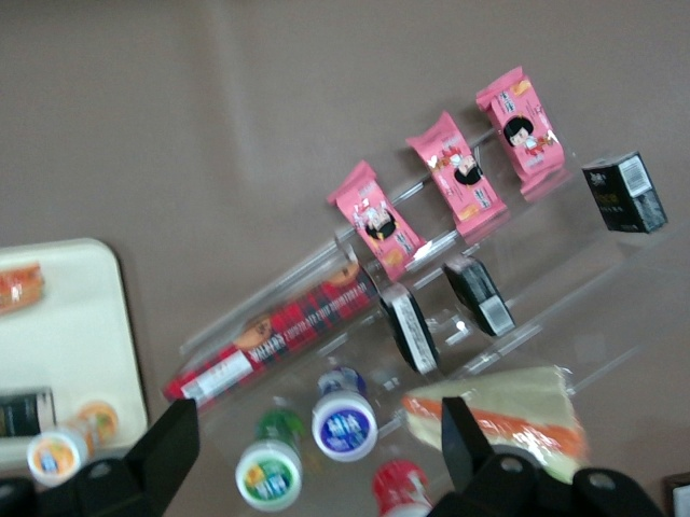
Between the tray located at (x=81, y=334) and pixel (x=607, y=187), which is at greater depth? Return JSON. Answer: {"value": "tray located at (x=81, y=334)"}
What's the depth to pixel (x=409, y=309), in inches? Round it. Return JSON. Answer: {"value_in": 15}
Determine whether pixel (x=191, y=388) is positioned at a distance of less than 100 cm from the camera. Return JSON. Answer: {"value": true}
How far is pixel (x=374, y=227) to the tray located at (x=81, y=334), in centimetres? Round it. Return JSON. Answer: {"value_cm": 39}
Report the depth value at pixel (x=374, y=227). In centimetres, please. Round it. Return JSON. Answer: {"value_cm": 45}
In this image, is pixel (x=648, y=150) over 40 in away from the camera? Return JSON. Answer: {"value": false}
